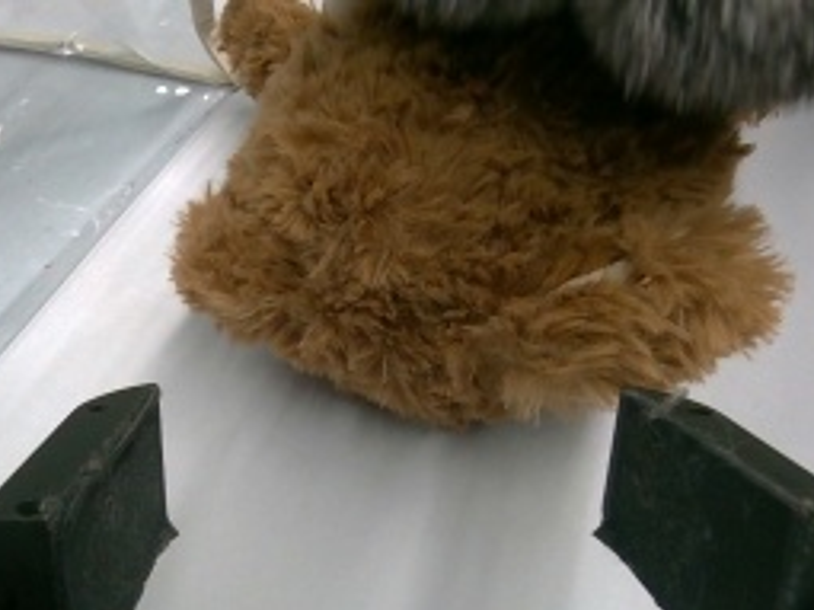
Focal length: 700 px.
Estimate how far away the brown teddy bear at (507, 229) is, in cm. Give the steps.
Physical size ≈ 12.9 cm
Opposite edges: (227, 169), (785, 290)
Size in the image = √((785 − 227)² + (290 − 169)²) = 571 px
Distance from the camera = focal length × physical size ÷ size in the image = 700 × 12.9 ÷ 571 = 15.8 cm
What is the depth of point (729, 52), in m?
0.112
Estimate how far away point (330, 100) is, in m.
0.156
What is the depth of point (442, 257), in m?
0.146
